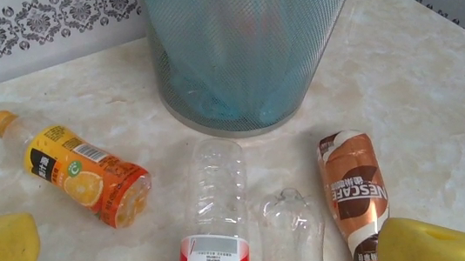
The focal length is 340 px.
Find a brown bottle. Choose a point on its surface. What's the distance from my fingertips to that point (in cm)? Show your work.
Where the fingertips would meet: at (207, 233), depth ~ 9.4 cm
Brown bottle: at (353, 192), depth ~ 33.0 cm
Forward = object depth - fingertip depth = 33.0 - 9.4 = 23.6 cm
Right of the fingertips ~ 14.3 cm
Down from the fingertips ~ 4.8 cm
Straight-line distance = sqrt(forward**2 + right**2 + down**2) = sqrt(23.6**2 + 14.3**2 + 4.8**2) = 28.0 cm
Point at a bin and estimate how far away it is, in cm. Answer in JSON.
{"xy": [251, 28], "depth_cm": 31.0}
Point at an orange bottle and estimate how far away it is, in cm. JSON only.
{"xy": [84, 175], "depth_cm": 33.4}
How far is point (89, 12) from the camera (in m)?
0.507
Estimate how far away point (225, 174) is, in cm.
40.1
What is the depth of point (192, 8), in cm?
30.2
